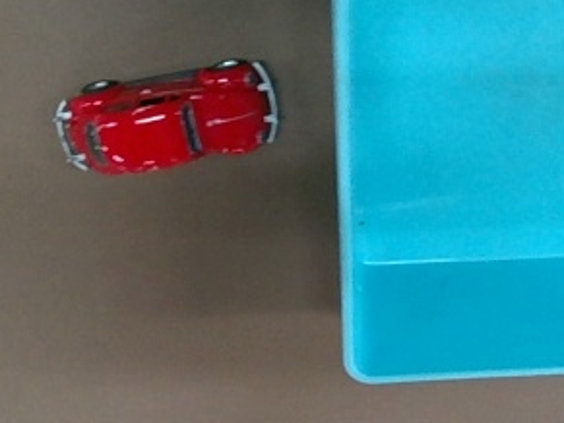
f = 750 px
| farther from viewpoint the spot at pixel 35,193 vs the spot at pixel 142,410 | The spot at pixel 142,410. |
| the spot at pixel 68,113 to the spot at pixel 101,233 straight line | 78 mm. |
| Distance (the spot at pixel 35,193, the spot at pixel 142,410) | 170 mm. |
